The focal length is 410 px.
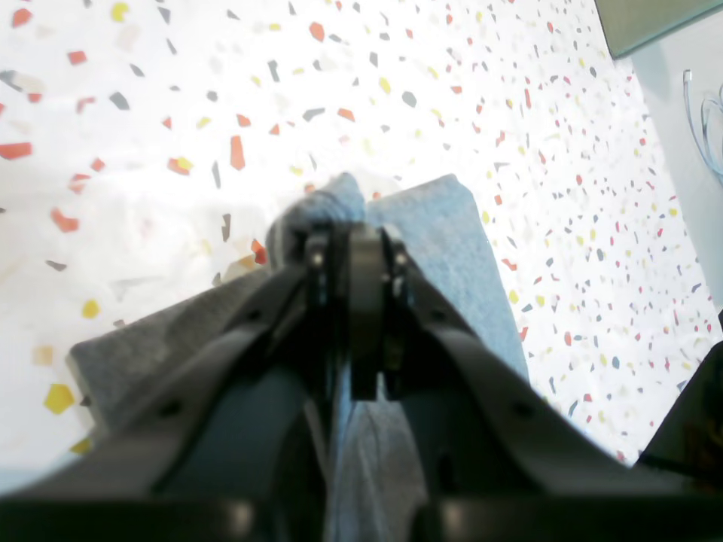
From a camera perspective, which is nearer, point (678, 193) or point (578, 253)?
point (578, 253)

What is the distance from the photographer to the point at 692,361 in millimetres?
510

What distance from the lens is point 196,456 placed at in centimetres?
5.7

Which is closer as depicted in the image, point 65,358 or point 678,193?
point 65,358

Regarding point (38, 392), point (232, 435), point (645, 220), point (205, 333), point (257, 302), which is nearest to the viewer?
point (232, 435)

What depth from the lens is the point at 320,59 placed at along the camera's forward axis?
277 mm

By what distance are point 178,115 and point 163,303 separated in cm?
10.2

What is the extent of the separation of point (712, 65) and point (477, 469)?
3.349ft

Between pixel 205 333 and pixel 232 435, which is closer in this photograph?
pixel 232 435

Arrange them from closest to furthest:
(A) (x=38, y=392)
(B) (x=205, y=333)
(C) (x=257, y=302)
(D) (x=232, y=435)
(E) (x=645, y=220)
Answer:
(D) (x=232, y=435)
(C) (x=257, y=302)
(A) (x=38, y=392)
(B) (x=205, y=333)
(E) (x=645, y=220)

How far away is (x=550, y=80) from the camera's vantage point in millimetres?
439

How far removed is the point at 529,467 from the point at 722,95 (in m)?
1.02

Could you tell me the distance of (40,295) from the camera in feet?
0.58

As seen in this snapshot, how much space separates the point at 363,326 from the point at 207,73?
8.11 inches

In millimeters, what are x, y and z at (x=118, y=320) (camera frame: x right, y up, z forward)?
(-116, -24, 191)

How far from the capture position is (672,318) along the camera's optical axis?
512 millimetres

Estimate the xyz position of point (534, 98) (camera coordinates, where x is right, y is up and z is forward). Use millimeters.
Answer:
(173, 172, 415)

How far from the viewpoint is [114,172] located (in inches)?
7.83

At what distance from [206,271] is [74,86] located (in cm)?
10.9

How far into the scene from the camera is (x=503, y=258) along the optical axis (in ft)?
1.17

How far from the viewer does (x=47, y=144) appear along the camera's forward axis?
7.29 inches

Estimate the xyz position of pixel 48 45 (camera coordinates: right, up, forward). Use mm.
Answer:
(-149, 108, 190)

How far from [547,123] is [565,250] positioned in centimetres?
13.2
